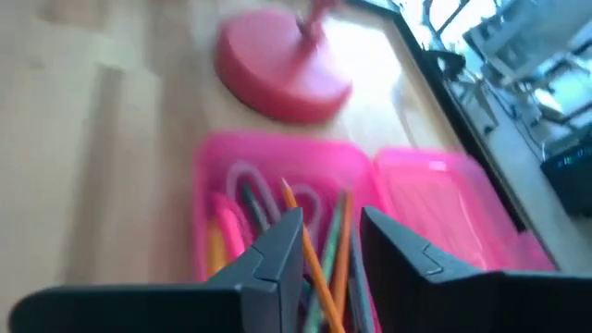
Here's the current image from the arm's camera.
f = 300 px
<question>Should the gripper move right or left so that it ends up closer to the orange pencil at [342, 265]? Return JSON.</question>
<answer>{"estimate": "right"}</answer>
<question>To move the orange pencil at [342, 265] onto the spot where the teal pencil at [331, 249] is, which way and how far in camera left/right, up/down and forward/back? Give it in m. Count left and up and forward as positive. Return JSON.</question>
<answer>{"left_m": 0.007, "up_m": 0.010, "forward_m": 0.004}</answer>
